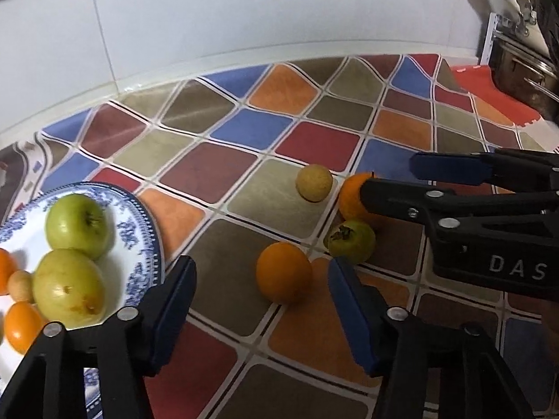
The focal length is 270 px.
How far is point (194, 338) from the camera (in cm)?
13.8
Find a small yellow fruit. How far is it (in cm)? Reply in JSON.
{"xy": [313, 181], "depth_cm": 19.6}
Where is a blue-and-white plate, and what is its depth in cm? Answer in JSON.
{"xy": [146, 233], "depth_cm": 17.8}
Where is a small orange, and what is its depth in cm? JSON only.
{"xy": [284, 272], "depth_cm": 14.0}
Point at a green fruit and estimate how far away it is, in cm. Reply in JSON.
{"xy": [350, 241], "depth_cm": 15.4}
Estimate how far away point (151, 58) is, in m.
0.288
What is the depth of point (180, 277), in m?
0.097
